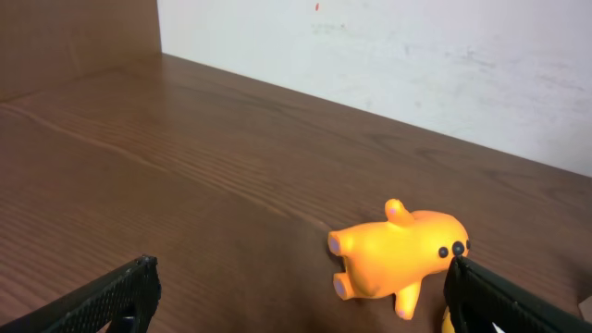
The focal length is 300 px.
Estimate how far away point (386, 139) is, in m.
0.529
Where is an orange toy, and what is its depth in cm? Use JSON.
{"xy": [401, 249], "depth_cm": 24.6}
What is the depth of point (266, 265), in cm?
28.7
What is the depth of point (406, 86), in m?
0.562
